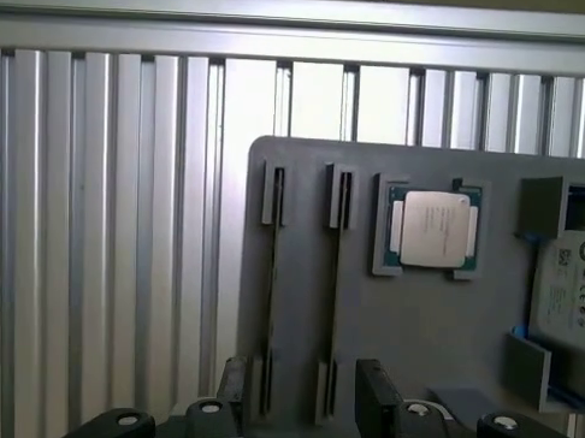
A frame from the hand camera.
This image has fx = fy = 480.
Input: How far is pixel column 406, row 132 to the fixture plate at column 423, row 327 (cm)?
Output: 11.7 cm.
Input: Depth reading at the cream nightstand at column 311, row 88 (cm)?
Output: The camera can't see the cream nightstand from here.
